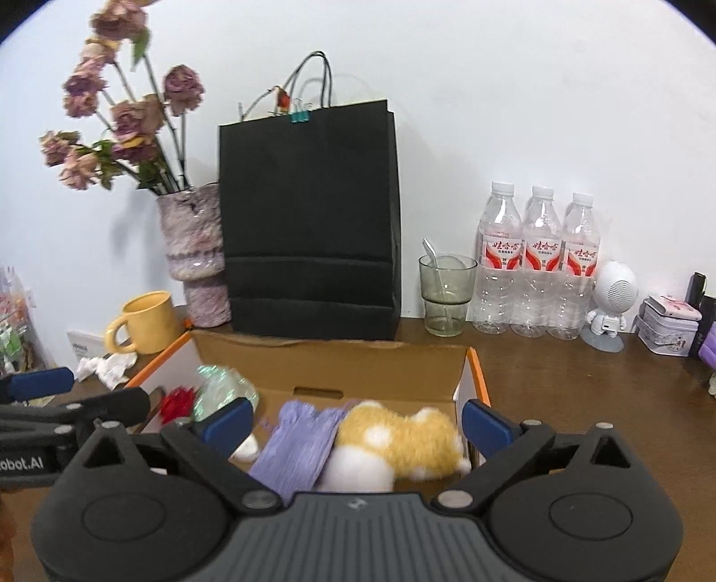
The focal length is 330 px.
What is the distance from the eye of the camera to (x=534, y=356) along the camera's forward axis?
0.427 metres

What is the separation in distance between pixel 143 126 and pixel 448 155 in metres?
0.439

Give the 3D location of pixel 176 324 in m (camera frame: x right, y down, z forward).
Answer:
(-0.311, 0.003, 0.505)

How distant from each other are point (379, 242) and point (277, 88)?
0.927 ft

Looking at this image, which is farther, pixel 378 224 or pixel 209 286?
pixel 209 286

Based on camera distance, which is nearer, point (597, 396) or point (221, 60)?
point (597, 396)

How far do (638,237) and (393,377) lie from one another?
47.7 cm

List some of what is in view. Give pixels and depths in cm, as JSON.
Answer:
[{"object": "yellow plush toy", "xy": [398, 437], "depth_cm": 24.1}, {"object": "cardboard box", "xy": [331, 358], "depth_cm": 35.4}]

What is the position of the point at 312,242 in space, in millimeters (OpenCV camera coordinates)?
(-63, -105, 431)

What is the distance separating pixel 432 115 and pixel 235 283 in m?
0.390

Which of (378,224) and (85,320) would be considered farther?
(85,320)

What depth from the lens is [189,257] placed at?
0.479 m

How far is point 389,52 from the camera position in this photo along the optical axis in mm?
381

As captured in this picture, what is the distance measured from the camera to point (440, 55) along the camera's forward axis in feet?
1.199

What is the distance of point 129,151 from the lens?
0.333 m

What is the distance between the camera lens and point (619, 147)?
1.137ft

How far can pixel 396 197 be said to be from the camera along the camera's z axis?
42.3cm

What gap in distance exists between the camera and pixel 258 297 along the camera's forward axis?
483mm
